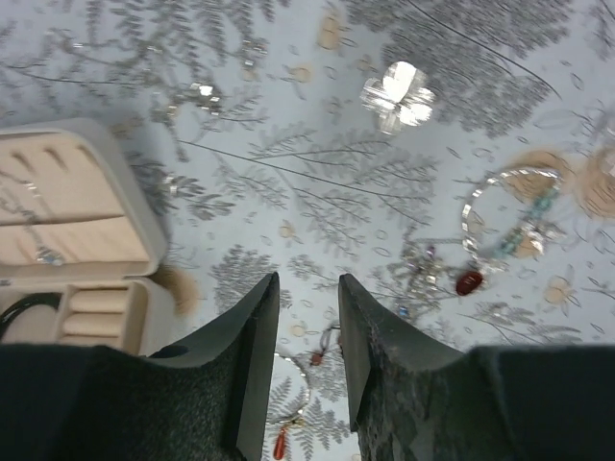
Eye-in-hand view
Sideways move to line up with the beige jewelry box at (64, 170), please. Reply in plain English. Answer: 5.8 inches to the left, approximately.
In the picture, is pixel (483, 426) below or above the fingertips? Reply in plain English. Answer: Pixel (483, 426) appears below the fingertips in the picture.
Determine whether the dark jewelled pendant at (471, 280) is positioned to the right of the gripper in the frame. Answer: Yes.
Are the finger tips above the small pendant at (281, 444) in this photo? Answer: Yes.
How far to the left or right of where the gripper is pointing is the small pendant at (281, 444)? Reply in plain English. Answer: Approximately 0.9 inches to the left.
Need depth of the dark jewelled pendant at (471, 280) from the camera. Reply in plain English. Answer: Roughly 9.0 inches.
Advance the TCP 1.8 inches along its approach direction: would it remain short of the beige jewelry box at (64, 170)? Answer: Yes.
